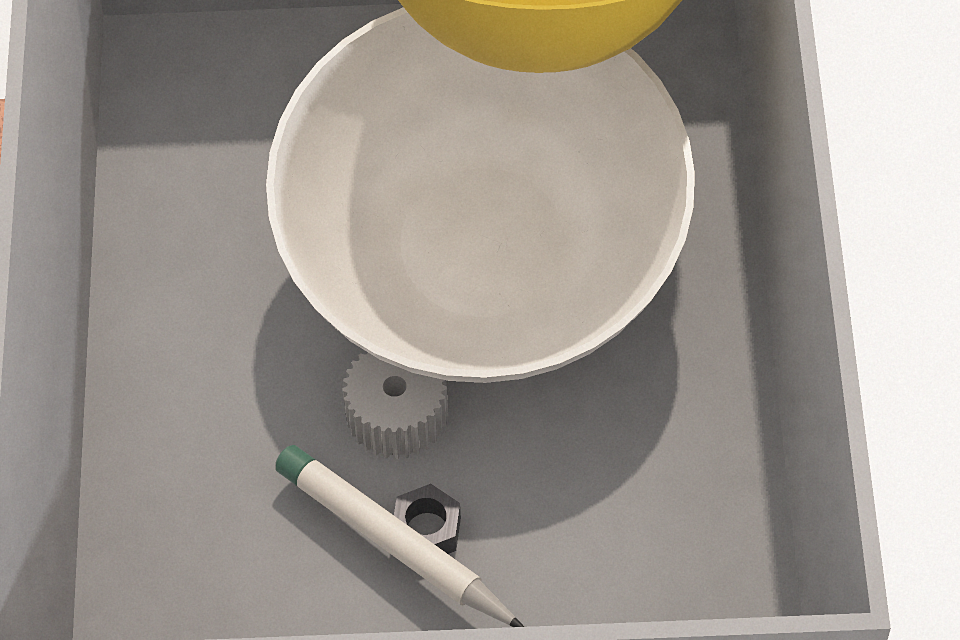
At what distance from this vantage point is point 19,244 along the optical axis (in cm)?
93.5

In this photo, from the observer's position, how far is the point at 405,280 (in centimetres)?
108.1

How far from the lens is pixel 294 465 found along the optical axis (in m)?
1.034

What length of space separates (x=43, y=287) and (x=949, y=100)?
42.0 cm

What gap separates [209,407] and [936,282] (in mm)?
313

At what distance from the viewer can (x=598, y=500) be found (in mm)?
1048

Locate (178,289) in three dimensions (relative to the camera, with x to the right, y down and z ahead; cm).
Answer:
(-12.9, -1.3, 110.4)

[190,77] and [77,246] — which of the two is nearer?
[77,246]

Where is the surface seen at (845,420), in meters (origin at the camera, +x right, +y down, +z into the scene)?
(0.124, 0.034, 0.878)

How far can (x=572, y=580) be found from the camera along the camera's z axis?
103.0cm

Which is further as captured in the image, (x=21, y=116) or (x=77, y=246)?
(x=77, y=246)

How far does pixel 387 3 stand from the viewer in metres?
1.181

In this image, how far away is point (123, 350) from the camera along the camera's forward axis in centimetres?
108.8

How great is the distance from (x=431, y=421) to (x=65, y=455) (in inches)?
5.79

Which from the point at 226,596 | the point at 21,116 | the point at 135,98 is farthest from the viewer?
the point at 135,98

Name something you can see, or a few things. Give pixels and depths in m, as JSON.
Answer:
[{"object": "nut", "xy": [432, 505], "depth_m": 1.040}, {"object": "marker", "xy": [390, 533], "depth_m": 1.013}]

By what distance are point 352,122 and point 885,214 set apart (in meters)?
0.236

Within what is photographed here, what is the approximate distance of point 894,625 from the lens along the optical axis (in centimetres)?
102.1
